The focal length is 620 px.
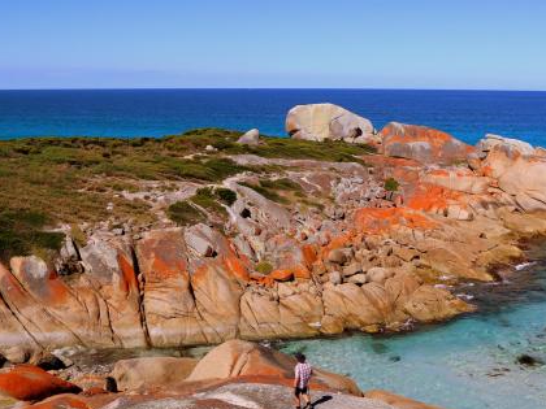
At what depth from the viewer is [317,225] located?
137ft

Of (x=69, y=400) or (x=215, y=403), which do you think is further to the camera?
(x=69, y=400)

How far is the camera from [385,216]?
1711 inches

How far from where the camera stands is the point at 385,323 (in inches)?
1238

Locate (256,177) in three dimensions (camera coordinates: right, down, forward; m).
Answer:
(-1.20, -2.12, 49.36)

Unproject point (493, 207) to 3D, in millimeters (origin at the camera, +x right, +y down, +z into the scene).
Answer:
(17708, 182, 48629)

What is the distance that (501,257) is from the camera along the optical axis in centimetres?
4022

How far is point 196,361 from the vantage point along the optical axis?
24.0 meters

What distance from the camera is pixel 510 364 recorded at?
26.5 metres

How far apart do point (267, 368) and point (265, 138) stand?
51.5 metres

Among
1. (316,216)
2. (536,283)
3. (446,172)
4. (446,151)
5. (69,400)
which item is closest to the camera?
(69,400)

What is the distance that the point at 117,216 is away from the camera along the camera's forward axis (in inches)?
1470

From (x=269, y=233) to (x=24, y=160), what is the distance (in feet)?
71.9

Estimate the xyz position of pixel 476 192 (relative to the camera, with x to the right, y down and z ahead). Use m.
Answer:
(17.13, -1.01, 51.14)

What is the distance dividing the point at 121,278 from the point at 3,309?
5340mm

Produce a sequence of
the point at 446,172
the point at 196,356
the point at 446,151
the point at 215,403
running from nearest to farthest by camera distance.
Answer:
1. the point at 215,403
2. the point at 196,356
3. the point at 446,172
4. the point at 446,151

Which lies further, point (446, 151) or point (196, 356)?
point (446, 151)

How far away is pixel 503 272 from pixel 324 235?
11.6 metres

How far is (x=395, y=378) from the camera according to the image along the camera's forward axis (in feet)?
85.8

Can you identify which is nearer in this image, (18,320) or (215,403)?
(215,403)

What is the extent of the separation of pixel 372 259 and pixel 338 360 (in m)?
10.1

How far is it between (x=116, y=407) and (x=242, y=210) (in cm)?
2426

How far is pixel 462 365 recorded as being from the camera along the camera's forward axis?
26.7 meters
